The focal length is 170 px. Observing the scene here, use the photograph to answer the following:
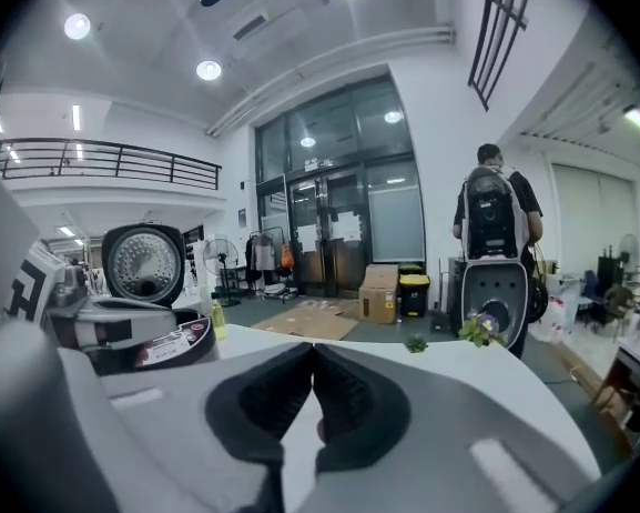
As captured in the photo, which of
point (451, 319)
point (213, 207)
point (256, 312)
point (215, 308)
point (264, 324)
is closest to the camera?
point (215, 308)

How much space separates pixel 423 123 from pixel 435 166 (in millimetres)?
748

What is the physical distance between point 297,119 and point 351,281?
390.7 centimetres

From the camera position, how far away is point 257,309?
9.674 ft

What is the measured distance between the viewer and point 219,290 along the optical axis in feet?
12.45

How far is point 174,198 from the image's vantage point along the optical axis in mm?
2940

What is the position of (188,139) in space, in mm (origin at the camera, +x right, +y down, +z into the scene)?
(-3456, -3149, 3207)

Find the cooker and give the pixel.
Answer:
(141, 339)

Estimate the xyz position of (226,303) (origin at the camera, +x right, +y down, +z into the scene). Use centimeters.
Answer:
(-203.2, 102.4, 328.1)

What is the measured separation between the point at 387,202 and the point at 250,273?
3.18 metres

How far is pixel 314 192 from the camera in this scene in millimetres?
3276

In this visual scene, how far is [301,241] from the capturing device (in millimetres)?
3548

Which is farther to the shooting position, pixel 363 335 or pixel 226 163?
pixel 226 163

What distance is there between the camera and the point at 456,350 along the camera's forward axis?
1.230ft

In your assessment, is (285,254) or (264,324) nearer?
(264,324)

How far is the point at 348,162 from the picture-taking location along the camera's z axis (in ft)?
9.29

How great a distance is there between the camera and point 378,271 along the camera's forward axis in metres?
2.47

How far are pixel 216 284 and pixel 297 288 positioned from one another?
2.21 m
